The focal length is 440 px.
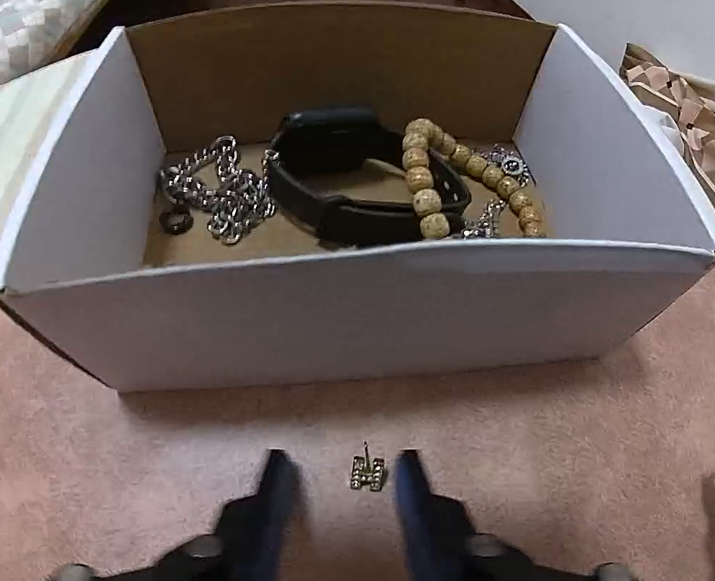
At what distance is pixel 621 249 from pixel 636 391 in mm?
91

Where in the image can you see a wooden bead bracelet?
(418, 178)

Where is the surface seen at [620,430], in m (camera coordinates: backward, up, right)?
(-0.136, -0.048, 0.098)

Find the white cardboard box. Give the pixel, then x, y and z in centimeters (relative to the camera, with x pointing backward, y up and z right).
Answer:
(338, 320), at (-10.0, -0.7, -0.4)

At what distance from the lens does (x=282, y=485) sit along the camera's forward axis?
0.105 metres

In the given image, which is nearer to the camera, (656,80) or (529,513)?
(529,513)

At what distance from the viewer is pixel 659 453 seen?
0.132 m

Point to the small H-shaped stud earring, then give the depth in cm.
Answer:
[368, 474], 12.4 cm

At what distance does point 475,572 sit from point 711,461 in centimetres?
14.3

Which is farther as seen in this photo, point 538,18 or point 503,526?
point 538,18

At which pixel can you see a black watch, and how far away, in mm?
[338,162], 174 mm

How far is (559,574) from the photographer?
6.6 centimetres

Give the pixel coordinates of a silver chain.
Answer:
(223, 198)

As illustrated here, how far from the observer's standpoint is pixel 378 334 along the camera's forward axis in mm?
110

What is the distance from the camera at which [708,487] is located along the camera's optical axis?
12.4 centimetres

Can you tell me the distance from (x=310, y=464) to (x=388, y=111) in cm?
14.8

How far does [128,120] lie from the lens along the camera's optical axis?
142mm

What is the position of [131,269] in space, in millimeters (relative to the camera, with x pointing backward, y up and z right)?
(-145, 10, -82)

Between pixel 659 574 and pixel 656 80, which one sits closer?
pixel 659 574

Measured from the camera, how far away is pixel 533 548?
0.376 feet

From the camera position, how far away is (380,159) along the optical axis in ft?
0.595

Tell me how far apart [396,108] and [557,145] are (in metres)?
0.071
